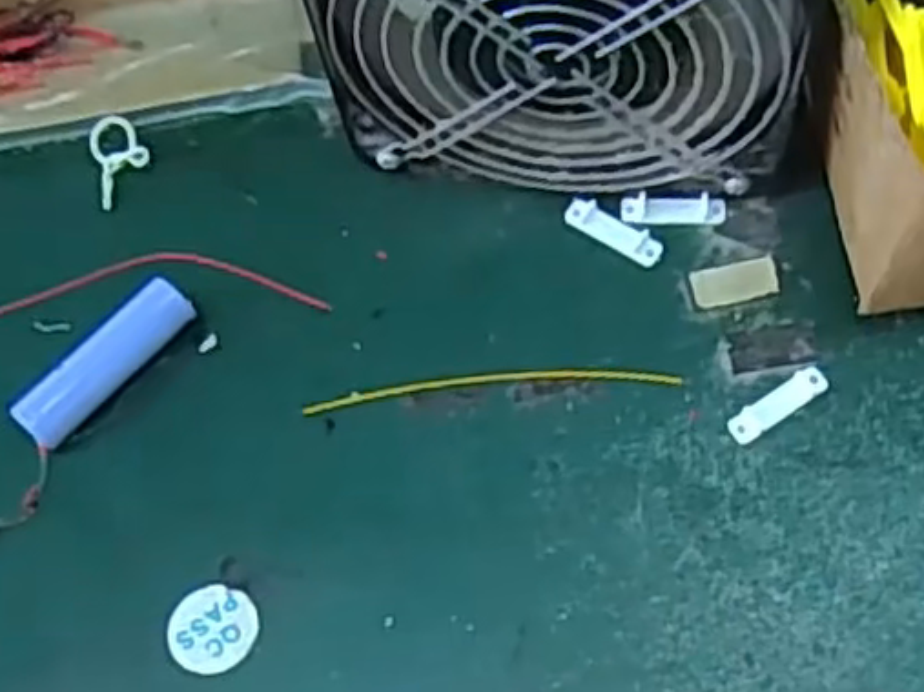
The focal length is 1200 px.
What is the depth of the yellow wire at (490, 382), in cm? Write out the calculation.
Edge pixels: (305, 405), (678, 375)
True size: about 12.7 cm
Size in the image = sqrt((678 - 305)^2 + (405 - 375)^2) = 374 px
Distance from the camera = focal length * true size / size in the image = 1200 * 12.7 / 374 = 40.7 cm
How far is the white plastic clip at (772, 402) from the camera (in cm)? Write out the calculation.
Edge pixels: (730, 436), (823, 373)
True size: about 3.7 cm
Size in the image = sqrt((823 - 730)^2 + (436 - 373)^2) = 112 px
Distance from the camera = focal length * true size / size in the image = 1200 * 3.7 / 112 = 39.6 cm
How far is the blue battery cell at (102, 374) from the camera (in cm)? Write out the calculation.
Edge pixels: (26, 435), (180, 291)
True size: about 7.0 cm
Size in the image = sqrt((180 - 26)^2 + (435 - 291)^2) = 211 px
Distance from the camera = focal length * true size / size in the image = 1200 * 7.0 / 211 = 39.8 cm
